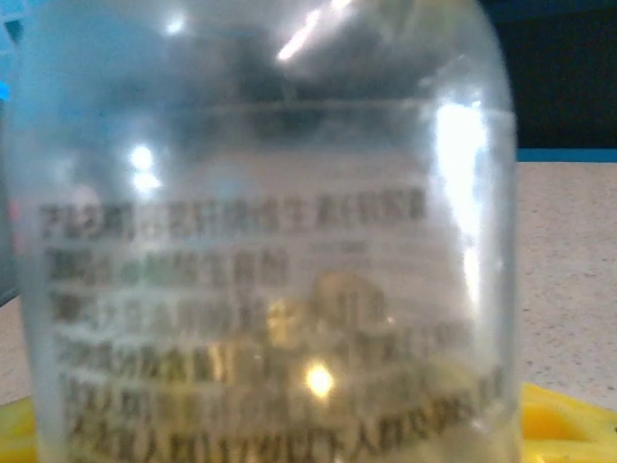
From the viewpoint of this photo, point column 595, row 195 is 48.7 cm away.
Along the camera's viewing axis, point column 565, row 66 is 56.4 cm out.
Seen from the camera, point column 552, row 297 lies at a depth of 37.2 cm.
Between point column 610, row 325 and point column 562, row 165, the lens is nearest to point column 610, row 325.
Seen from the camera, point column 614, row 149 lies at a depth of 58.8 cm.
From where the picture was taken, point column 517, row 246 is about 43.8 cm away.
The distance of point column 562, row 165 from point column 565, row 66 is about 12.8 cm.
